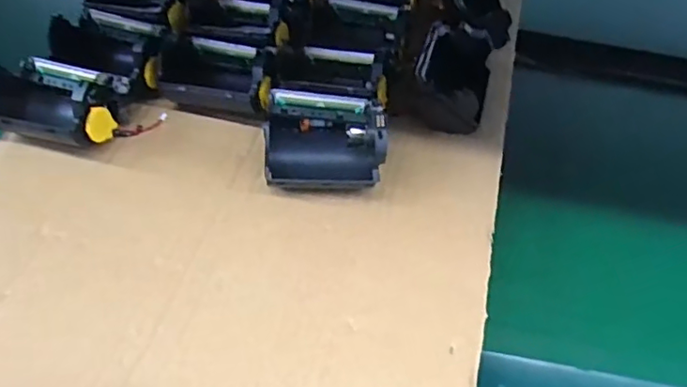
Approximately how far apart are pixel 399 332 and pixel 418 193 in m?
0.094

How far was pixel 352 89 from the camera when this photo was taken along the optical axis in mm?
351

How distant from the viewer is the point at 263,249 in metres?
0.314

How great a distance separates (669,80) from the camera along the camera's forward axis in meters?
0.528

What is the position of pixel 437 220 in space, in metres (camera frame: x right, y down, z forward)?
(0.055, 0.016, 0.335)

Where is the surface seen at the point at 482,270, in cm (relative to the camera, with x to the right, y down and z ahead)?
(7.7, 4.2, 31.8)

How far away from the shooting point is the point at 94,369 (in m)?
0.258

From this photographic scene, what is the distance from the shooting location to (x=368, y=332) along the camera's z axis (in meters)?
0.286

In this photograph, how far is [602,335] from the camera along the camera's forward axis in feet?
1.182

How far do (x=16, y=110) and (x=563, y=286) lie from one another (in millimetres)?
360

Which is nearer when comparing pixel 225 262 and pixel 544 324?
pixel 225 262

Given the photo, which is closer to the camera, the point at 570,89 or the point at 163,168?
the point at 163,168

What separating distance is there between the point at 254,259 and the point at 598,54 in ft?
1.311

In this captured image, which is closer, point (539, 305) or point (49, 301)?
point (49, 301)

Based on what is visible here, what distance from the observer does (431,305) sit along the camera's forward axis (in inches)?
11.79

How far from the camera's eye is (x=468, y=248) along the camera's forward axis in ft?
1.065

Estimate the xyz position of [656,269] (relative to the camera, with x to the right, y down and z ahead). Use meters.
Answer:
(0.214, 0.052, 0.395)

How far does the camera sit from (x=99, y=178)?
0.332m

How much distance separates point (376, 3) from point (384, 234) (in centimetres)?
19.2

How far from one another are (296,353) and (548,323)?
0.177 meters

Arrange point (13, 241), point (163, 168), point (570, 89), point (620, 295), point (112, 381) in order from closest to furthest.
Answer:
point (112, 381) < point (13, 241) < point (163, 168) < point (620, 295) < point (570, 89)

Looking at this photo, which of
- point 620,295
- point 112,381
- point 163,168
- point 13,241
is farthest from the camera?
point 620,295

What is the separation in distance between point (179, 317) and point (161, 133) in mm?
128
